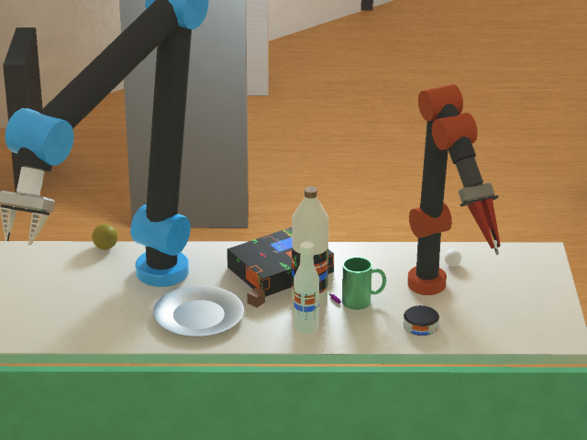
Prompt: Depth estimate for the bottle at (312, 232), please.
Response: 12.6ft

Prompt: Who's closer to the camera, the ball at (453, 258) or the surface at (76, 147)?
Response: the ball at (453, 258)

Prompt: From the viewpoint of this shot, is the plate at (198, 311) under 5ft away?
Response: no

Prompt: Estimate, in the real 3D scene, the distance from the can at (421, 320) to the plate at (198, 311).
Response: 1.8ft

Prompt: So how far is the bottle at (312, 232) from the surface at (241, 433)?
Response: 1.9ft

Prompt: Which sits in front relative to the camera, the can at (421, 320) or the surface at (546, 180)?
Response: the can at (421, 320)

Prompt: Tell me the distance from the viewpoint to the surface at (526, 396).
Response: 11.3ft

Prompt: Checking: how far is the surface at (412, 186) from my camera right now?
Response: 18.9ft

